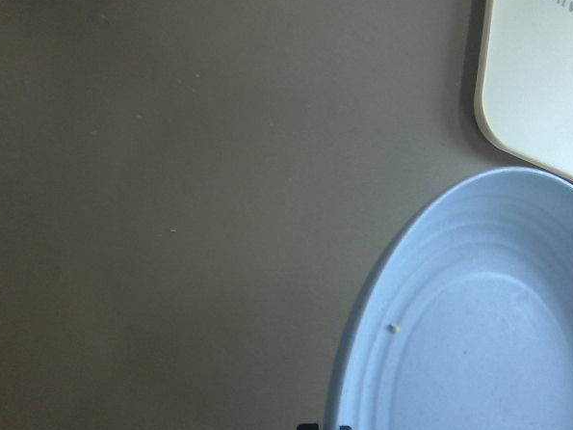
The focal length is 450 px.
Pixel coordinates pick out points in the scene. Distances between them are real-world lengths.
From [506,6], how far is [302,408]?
0.35 meters

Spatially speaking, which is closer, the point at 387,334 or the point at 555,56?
the point at 387,334

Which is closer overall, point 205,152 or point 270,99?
point 205,152

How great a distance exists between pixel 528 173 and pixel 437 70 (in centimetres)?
16.6

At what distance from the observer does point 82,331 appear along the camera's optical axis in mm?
221

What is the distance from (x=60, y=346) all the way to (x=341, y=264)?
0.16 metres

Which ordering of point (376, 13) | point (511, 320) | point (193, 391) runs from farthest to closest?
point (376, 13) → point (193, 391) → point (511, 320)

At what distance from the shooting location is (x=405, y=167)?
31.3 cm

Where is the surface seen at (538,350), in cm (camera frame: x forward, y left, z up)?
(21.3, -12.1, -6.5)

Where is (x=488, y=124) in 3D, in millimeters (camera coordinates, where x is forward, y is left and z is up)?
(340, -155, 69)

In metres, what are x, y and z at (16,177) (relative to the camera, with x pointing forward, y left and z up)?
(0.218, 0.130, 0.018)

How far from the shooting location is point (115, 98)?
240 mm

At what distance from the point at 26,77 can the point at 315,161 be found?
0.16 meters

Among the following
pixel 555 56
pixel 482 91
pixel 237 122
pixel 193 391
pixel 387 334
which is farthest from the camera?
pixel 555 56

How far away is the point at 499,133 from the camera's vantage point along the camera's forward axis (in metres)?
0.35

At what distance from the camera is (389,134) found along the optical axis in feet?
1.02

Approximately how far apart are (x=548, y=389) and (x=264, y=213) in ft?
0.56

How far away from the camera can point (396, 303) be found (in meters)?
0.19

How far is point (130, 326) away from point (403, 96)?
9.18 inches

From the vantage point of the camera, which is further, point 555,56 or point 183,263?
point 555,56

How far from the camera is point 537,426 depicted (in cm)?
20.8

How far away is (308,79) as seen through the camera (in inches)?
11.37

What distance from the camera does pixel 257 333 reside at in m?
0.26
